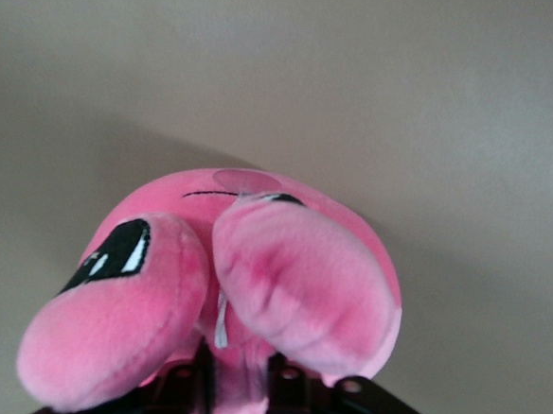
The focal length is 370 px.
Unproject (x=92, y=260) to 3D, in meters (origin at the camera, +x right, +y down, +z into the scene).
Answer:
(-0.067, 0.019, 0.131)

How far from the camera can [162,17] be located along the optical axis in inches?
9.18

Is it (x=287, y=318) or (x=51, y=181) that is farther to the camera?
(x=51, y=181)

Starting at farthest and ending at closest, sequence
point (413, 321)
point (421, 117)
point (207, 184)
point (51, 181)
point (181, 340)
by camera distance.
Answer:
point (413, 321), point (51, 181), point (421, 117), point (207, 184), point (181, 340)

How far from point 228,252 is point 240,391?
0.192ft

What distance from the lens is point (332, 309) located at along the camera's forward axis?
0.123 meters

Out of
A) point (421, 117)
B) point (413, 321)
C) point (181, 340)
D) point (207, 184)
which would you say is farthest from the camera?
point (413, 321)

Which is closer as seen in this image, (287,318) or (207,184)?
(287,318)

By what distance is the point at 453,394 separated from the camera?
0.303 m

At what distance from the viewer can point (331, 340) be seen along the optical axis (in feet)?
0.393

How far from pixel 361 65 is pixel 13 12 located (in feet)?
0.743

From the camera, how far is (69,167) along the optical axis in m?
0.262

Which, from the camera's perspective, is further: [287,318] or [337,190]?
[337,190]

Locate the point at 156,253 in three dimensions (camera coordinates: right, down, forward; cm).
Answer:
(-4.3, 1.7, 12.9)

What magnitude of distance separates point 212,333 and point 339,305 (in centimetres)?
5.1

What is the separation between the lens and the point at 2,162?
0.861 feet

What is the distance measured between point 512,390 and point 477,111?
0.763 ft

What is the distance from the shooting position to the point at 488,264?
0.889ft

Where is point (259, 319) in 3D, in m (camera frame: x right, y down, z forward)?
(-0.006, 0.039, 0.125)

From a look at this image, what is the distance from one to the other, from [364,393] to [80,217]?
9.64 inches

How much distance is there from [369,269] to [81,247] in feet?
0.771

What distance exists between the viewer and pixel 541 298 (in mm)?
277

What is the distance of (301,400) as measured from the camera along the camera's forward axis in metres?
0.103
